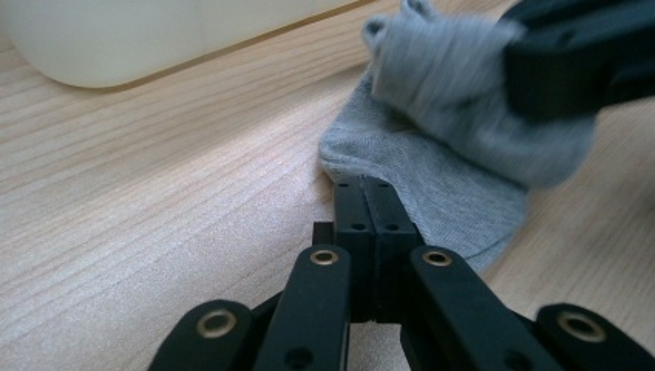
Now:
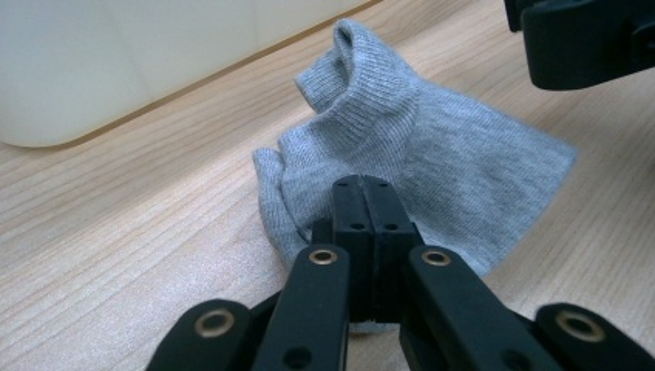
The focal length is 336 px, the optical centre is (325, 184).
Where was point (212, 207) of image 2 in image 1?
[271, 170]
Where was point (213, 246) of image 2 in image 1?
[275, 209]
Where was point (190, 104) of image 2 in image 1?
[242, 61]
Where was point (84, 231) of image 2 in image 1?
[139, 180]
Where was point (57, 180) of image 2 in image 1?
[106, 124]
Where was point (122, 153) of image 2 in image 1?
[174, 104]
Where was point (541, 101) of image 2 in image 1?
hidden
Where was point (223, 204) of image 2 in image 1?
[282, 168]
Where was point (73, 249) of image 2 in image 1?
[129, 198]
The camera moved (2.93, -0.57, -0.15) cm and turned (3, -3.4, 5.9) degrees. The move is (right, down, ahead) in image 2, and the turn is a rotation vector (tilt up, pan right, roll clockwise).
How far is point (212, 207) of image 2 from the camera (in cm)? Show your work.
In image 1: (271, 170)
Lens distortion: small
With the camera's turn undone = (271, 170) rotated by (-3, 3.4, -5.9) degrees = (291, 192)
Parallax in x = 291 - 212 = 79 px
Pixels from centre = 291 - 325 = -34 px
Depth = (focal length * move right - pixels from centre * move ahead) / parallax = (336 * 2.93 - (-34) * (-0.15)) / 79 = (984.48 - 5.1) / 79 = 979.38 / 79 = 12.4 cm
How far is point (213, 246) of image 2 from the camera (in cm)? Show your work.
In image 1: (275, 209)
Lens distortion: small
With the camera's turn undone = (275, 209) rotated by (-3, 3.4, -5.9) degrees = (299, 231)
Parallax in x = 299 - 213 = 86 px
Pixels from centre = 299 - 325 = -26 px
Depth = (focal length * move right - pixels from centre * move ahead) / parallax = (336 * 2.93 - (-26) * (-0.15)) / 86 = (984.48 - 3.9) / 86 = 980.58 / 86 = 11.4 cm
